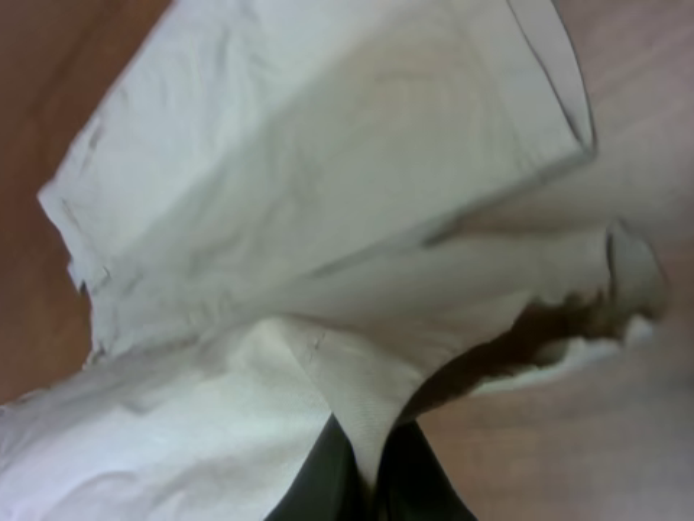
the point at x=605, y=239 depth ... 23.8 cm
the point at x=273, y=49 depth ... 34.3 cm
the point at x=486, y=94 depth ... 26.5 cm
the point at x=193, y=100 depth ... 40.0 cm
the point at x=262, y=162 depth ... 36.9 cm
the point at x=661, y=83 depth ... 21.8 cm
